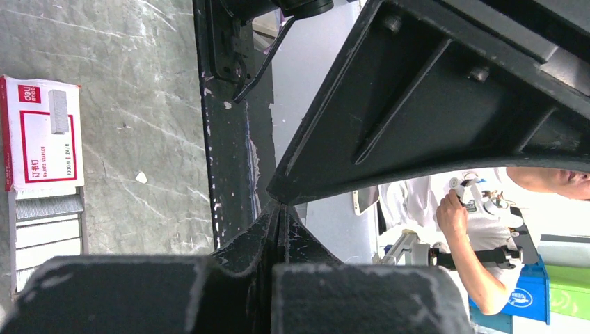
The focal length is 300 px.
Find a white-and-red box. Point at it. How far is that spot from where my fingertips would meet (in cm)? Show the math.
Where the fingertips would meet: at (281, 204), depth ≈ 14.9 cm
White-and-red box: at (44, 163), depth ≈ 18.1 cm
Ahead = object depth - fingertip depth = 18.1 - 14.9 = 3.2 cm
Right of the fingertips ≈ -14.6 cm
Down from the fingertips ≈ -2.1 cm
Distance = √(ahead² + right² + down²) = √(3.2² + (-14.6)² + (-2.1)²) = 15.1 cm
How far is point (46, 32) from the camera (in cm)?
20.1
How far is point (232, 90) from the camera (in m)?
0.349
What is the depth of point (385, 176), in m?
0.110
